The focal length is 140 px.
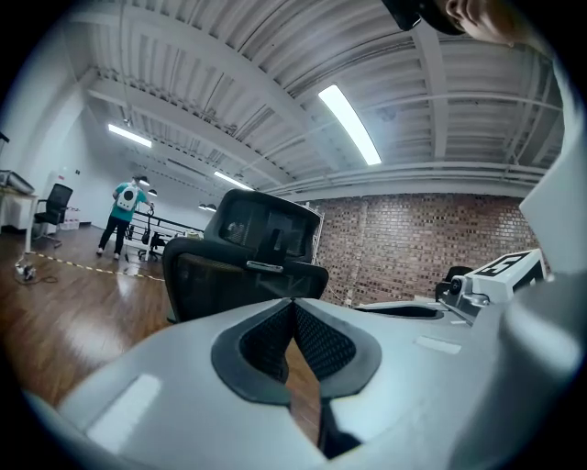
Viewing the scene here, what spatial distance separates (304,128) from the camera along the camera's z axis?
66.59 inches

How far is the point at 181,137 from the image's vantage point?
2.505 meters

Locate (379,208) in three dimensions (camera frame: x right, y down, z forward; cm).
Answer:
(160.3, -42.7, 231.3)

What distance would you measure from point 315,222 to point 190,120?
3.212 metres

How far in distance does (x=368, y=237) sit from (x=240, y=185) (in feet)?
11.227

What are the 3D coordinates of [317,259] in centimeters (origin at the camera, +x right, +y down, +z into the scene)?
(53.8, 60.6, 295.9)

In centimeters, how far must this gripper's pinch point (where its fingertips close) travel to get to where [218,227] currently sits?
32.4

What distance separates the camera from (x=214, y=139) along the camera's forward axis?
7.318ft

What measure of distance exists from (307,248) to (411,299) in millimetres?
2307

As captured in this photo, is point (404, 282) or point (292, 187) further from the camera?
point (292, 187)

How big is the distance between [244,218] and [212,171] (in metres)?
4.809

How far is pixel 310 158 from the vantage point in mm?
2798

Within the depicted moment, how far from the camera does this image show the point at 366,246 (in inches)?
91.34

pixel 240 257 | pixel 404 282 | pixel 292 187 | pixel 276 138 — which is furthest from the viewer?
pixel 292 187

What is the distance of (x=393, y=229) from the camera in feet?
6.751

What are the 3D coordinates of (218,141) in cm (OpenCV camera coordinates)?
(-150.9, -182.4, 230.6)

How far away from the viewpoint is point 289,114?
1.491 m

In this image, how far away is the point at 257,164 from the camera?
3023mm

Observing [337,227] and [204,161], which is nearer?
[337,227]

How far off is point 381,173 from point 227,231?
2639 millimetres

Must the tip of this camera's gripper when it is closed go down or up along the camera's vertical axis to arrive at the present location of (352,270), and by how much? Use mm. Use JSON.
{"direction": "down", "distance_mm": 661}

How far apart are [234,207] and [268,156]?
10.654 ft

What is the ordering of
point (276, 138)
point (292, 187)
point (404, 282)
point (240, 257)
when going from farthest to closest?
point (292, 187)
point (276, 138)
point (404, 282)
point (240, 257)

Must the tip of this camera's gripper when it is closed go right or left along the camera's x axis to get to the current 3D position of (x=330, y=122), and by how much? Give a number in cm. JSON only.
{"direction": "right", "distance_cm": 46.9}

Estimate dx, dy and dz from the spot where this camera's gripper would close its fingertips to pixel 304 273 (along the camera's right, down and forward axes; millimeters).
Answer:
(26, 76, 310)

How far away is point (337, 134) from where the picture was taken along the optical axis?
6.465 feet
